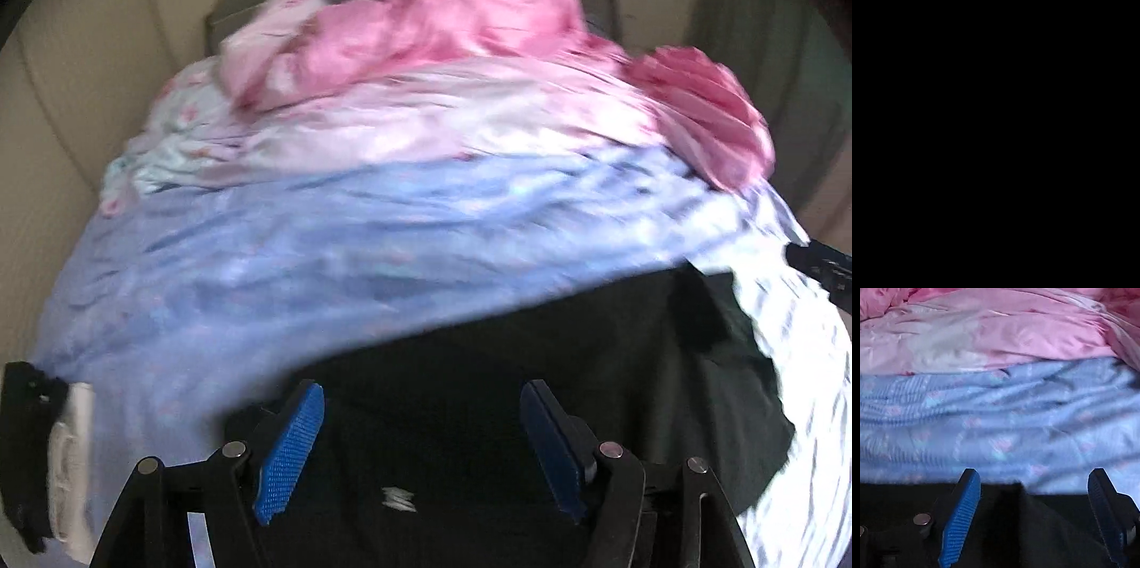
In the real scene, the bedsheet located at (1030,421) and the point at (1074,365) are separated by 12.7 centimeters, point to point.
In the real scene, the point at (896,452) and the point at (917,399) are separated by 9.9 centimeters, point to point.
In the real scene, the point at (1094,351) and the point at (951,413) are separated by 24.2 centimeters, point to point.
In the real scene, the point at (878,439) and the point at (1088,410) are separated by 29.3 centimeters, point to point.
In camera coordinates, the bedsheet located at (1030,421) has a depth of 30.7 centimeters.
Between the point at (917,399) and the point at (878,439), the one closer to the camera is the point at (878,439).
The camera sees the point at (896,452) at a depth of 28.4 centimeters.
